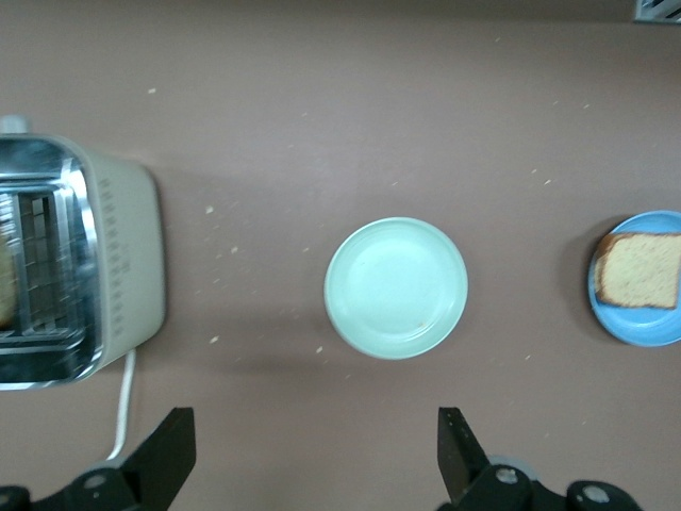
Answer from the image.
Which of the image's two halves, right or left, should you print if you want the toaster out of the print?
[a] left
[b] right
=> [b]
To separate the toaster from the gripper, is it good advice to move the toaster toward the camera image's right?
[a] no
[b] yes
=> [a]
